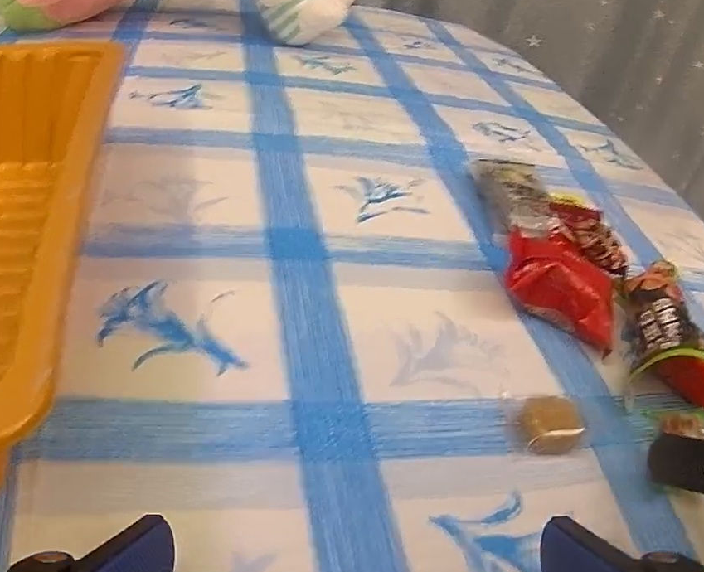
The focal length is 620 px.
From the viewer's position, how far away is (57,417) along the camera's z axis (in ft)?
0.627

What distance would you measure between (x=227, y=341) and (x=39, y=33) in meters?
0.444

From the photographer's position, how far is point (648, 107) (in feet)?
3.429

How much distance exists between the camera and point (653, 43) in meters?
0.967

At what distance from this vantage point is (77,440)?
186mm

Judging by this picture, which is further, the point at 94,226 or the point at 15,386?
the point at 94,226

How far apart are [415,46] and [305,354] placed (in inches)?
19.88

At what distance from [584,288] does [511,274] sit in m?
0.036

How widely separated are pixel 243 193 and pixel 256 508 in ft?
0.623

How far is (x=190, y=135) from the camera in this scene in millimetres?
367

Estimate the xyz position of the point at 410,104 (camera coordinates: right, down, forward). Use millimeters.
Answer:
(45, -146, 479)

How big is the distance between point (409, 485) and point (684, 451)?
0.101 m

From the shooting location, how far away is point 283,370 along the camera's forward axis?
231mm

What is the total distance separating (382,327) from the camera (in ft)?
0.863

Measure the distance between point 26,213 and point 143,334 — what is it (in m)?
0.109

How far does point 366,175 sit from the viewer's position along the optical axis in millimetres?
369

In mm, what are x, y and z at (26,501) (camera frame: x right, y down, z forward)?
(-101, 63, 164)

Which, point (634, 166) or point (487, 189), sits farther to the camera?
point (634, 166)

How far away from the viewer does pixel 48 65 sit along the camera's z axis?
0.962ft

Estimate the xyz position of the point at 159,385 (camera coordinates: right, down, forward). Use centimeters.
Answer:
(-6.9, 3.4, 21.3)

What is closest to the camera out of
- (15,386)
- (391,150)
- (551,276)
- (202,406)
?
(15,386)

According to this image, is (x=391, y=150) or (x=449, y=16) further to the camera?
(x=449, y=16)

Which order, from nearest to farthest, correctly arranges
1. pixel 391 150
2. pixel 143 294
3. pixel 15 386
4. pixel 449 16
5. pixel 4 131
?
pixel 15 386 < pixel 143 294 < pixel 4 131 < pixel 391 150 < pixel 449 16
